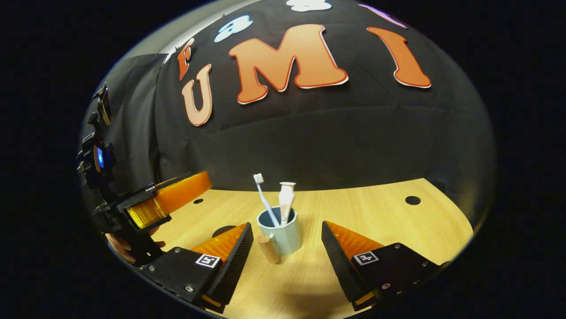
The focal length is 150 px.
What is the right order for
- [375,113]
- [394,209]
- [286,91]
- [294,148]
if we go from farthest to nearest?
1. [294,148]
2. [286,91]
3. [375,113]
4. [394,209]

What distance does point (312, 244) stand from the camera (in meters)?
0.23

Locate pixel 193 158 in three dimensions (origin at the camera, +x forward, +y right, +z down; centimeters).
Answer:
(62.6, -46.7, -2.9)

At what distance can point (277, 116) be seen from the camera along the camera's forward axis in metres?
0.40

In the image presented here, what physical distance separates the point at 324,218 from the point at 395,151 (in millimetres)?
307

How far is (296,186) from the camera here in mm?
493

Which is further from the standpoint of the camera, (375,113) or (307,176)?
(307,176)

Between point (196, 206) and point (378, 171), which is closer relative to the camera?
point (378, 171)

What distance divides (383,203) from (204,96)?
749 millimetres

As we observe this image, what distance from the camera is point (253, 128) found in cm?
44.7

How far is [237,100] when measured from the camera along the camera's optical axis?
16.48 inches

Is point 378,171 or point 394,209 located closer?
point 394,209

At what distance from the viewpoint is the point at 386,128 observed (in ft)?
1.02

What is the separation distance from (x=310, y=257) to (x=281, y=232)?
82 mm

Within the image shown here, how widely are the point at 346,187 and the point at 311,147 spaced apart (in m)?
0.19

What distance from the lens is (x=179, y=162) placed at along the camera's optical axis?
2.034 feet

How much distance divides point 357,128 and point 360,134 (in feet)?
0.06

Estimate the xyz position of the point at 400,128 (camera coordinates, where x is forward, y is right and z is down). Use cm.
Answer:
(29.3, 33.6, -11.3)

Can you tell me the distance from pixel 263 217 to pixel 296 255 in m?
0.10

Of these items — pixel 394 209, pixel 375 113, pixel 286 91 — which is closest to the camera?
pixel 394 209

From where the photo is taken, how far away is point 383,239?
180 millimetres

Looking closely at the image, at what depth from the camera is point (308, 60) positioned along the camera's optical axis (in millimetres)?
290

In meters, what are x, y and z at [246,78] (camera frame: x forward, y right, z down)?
(0.371, -0.124, -0.312)
